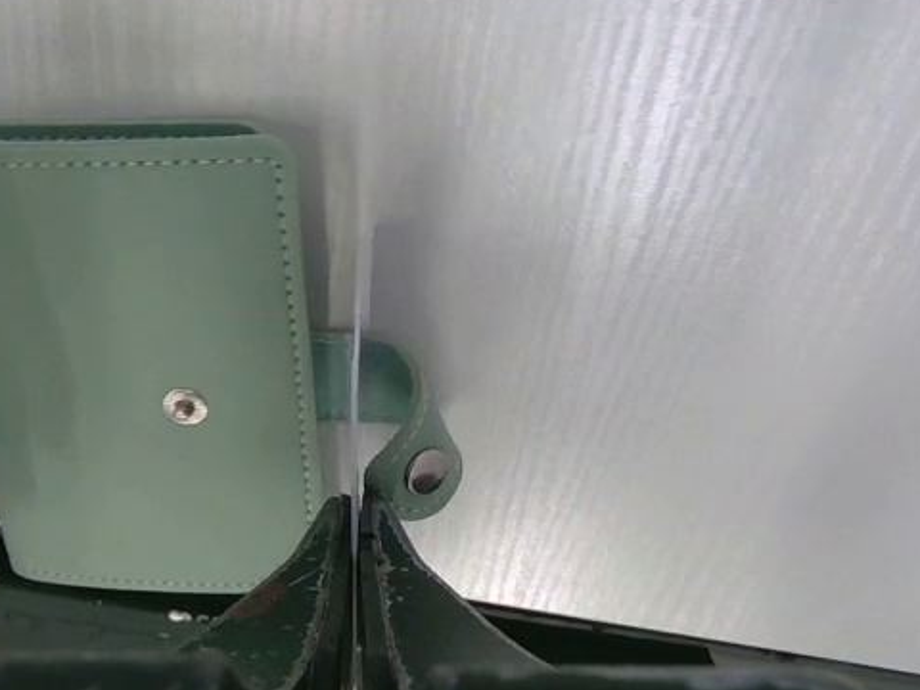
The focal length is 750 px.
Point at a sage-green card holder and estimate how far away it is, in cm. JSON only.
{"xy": [106, 269], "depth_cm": 13.9}
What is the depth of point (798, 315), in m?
0.143
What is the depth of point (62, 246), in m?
0.138
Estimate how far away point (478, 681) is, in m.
0.033
